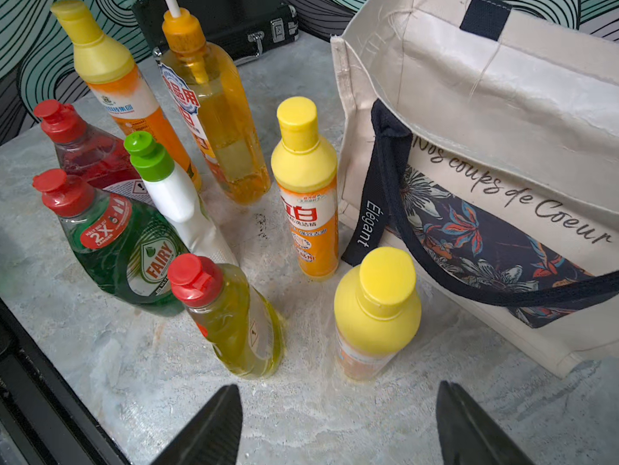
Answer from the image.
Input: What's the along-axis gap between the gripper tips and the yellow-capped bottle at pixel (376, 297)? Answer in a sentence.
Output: The forward distance from the fingertips along the approach axis to the yellow-capped bottle at pixel (376, 297) is 0.047 m.
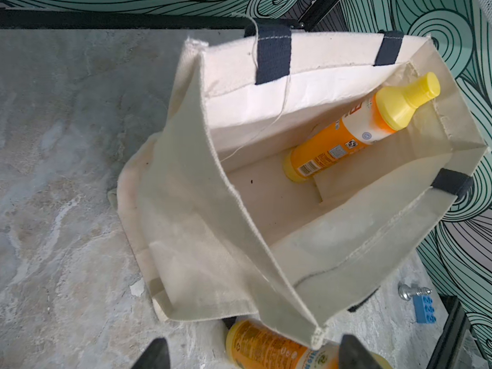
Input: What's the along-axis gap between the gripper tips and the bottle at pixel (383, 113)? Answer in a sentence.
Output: The forward distance from the fingertips along the approach axis to the bottle at pixel (383, 113) is 0.274 m.
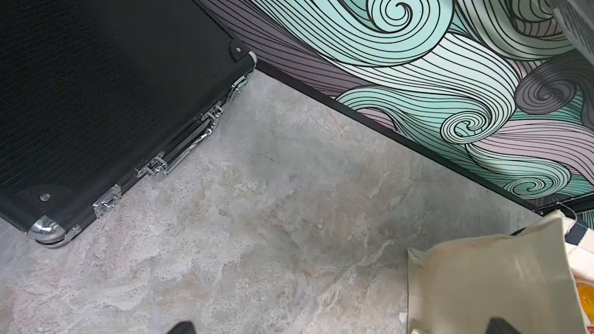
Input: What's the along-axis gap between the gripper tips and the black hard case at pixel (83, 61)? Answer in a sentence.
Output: The forward distance from the fingertips along the approach axis to the black hard case at pixel (83, 61) is 0.240 m.
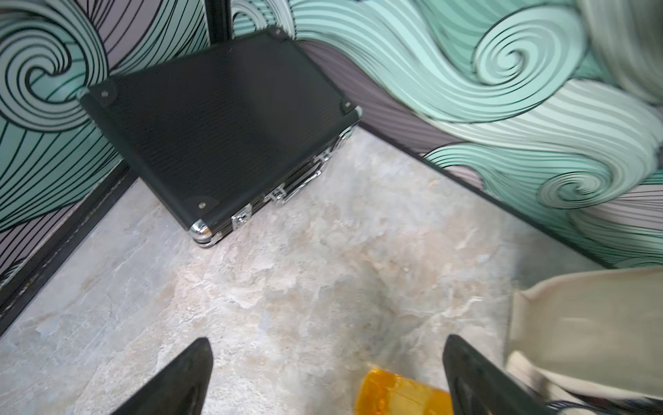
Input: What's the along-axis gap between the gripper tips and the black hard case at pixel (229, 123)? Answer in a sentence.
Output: The forward distance from the fingertips along the approach axis to the black hard case at pixel (229, 123) is 0.245 m.
